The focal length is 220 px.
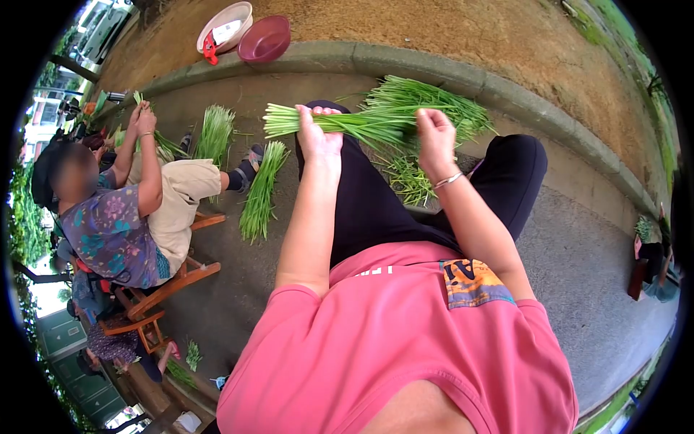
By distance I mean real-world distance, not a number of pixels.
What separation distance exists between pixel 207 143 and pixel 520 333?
50.38 inches

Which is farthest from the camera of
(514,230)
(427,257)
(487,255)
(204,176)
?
(204,176)

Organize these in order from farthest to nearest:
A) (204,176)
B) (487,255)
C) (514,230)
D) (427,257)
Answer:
(204,176) > (514,230) > (427,257) > (487,255)

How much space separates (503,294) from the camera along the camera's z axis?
7.38 inches

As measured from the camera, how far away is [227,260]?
103.0 cm

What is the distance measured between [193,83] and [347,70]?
0.954 metres

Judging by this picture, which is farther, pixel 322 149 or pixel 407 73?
pixel 407 73

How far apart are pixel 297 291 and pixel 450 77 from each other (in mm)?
815

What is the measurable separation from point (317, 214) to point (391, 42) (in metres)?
0.844

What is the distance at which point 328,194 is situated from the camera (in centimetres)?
34.0

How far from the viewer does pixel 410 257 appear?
0.328 meters

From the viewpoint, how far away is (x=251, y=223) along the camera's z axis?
0.925m

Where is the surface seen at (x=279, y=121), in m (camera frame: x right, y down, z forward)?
(-0.123, -0.173, 0.351)

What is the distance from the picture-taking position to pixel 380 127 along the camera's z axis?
35.7 cm

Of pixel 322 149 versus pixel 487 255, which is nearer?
pixel 487 255

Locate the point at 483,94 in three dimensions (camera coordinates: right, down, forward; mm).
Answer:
(508, -472, 627)

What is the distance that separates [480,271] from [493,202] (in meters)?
0.213

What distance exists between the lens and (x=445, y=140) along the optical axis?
299mm

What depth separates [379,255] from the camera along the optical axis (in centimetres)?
35.2

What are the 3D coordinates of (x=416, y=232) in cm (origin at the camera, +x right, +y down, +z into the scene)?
(12.1, 2.3, 38.8)

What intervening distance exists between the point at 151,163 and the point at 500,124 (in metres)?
1.280

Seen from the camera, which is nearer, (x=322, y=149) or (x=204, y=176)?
(x=322, y=149)

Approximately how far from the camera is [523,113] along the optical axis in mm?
606
